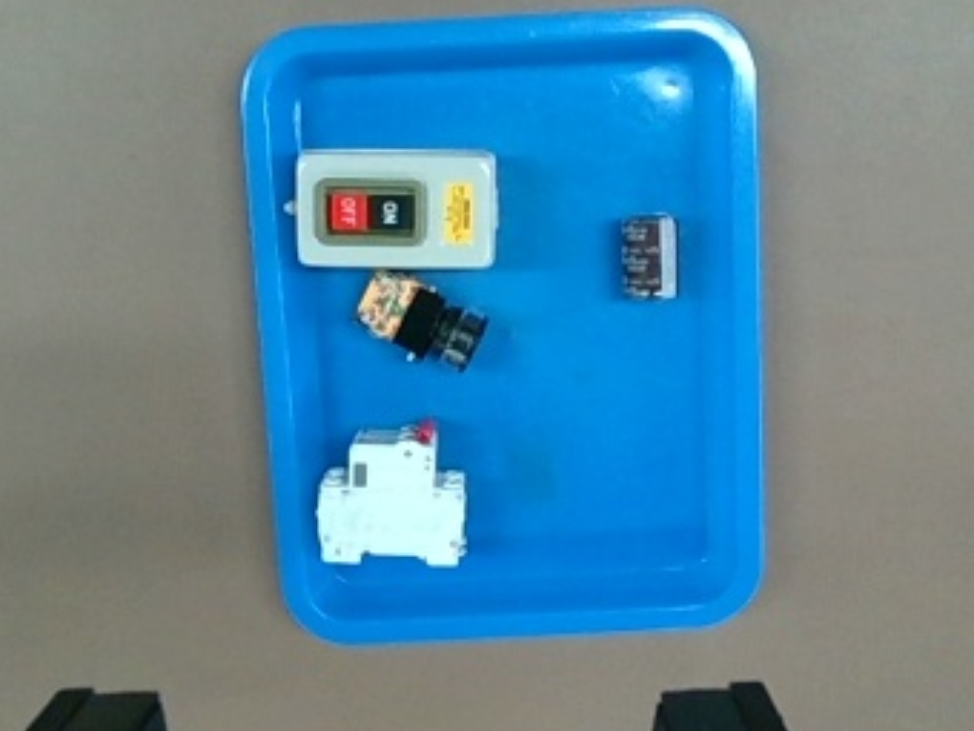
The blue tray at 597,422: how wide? roughly 26.2 centimetres
